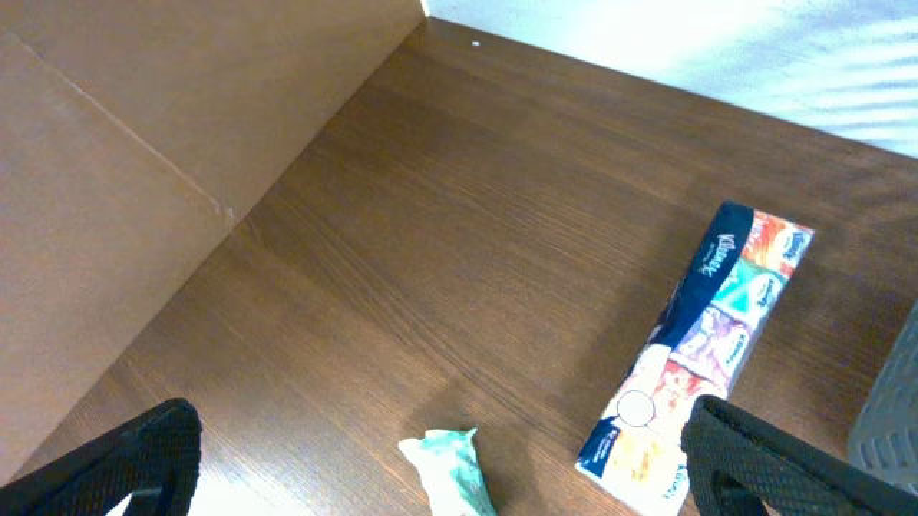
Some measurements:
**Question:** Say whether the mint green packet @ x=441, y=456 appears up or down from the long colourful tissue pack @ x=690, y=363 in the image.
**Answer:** down

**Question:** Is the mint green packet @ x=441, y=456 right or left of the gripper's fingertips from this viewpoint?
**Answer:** left

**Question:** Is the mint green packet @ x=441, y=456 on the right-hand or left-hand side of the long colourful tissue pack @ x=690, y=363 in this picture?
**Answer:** left

